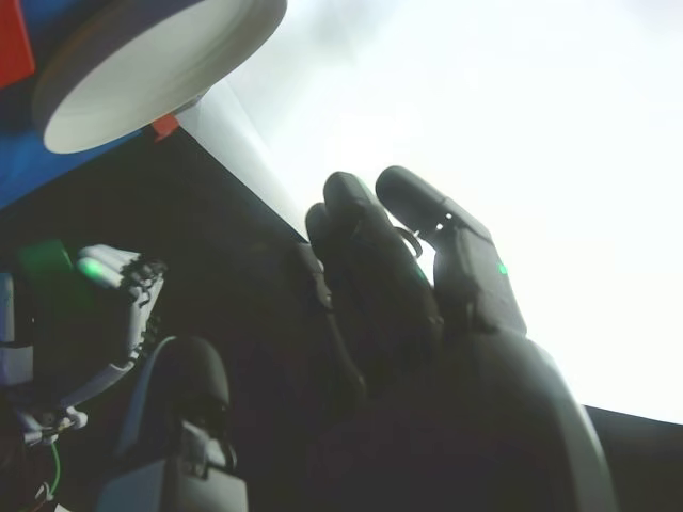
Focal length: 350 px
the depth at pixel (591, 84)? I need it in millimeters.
359 mm
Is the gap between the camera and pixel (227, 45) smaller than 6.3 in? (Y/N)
N
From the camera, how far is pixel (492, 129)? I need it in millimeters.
433 mm
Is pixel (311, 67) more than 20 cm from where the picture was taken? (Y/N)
Y
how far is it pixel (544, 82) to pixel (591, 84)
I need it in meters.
0.045 m
